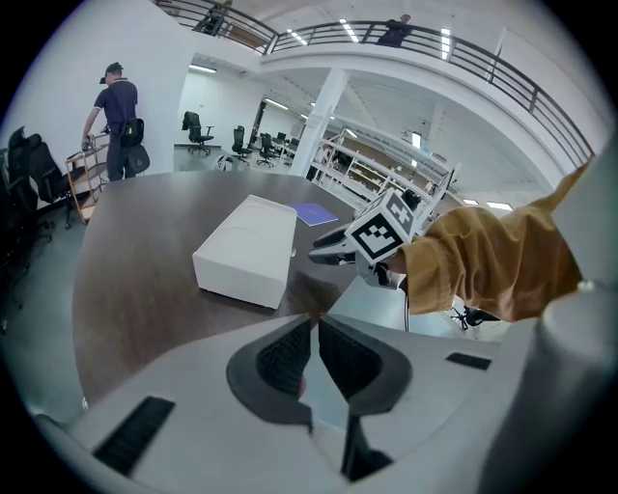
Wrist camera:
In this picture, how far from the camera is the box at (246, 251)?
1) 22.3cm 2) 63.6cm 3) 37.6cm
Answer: 1
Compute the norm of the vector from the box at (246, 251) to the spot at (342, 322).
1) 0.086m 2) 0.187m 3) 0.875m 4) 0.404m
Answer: 2
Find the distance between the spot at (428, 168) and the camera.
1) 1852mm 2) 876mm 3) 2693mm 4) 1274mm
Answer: 1
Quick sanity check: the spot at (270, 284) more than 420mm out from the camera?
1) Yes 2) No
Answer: 2
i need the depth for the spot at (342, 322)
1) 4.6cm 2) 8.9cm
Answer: 2
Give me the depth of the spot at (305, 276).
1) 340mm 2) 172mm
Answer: 1
